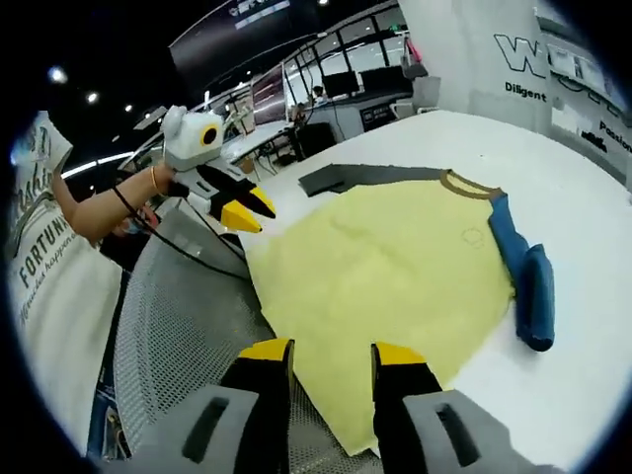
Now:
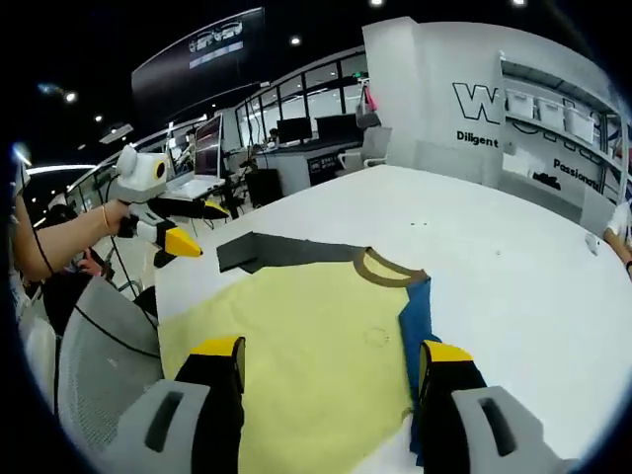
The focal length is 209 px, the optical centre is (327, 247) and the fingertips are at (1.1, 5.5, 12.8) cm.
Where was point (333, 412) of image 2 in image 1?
[448, 298]
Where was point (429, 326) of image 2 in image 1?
[513, 228]
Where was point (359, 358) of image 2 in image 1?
[463, 252]
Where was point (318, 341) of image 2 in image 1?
[423, 239]
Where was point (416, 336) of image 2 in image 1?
[505, 235]
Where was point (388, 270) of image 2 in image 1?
[471, 186]
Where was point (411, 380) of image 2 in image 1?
[508, 270]
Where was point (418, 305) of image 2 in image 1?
[501, 213]
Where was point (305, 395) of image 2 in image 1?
[419, 285]
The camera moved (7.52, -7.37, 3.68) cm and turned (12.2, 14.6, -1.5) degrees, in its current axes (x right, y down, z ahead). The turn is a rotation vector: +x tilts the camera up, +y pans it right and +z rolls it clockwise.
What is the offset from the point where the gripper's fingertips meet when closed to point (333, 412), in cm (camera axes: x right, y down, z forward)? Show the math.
Same point in image 1: (448, 298)
Lens distortion: too large to triangulate
Estimated depth ≈ 17.3 cm
Right of the camera ≈ 0.6 cm
Down from the camera ≈ 17.8 cm
From the fingertips = (right, down, depth) - fingertips = (0.6, 17.8, 17.3) - (1.1, 5.5, 12.8) = (-0.5, 12.3, 4.5) cm
Would closing now pinch that exact spot? no
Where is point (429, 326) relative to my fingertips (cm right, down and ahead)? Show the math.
Same point in image 1: (513, 228)
Lens distortion: too large to triangulate
Estimated depth ≈ 24.3 cm
Right of the camera ≈ 13.6 cm
Down from the camera ≈ 10.6 cm
From the fingertips = (right, down, depth) - fingertips = (13.6, 10.6, 24.3) - (1.1, 5.5, 12.8) = (12.5, 5.1, 11.5) cm
Would closing now pinch that exact spot? no
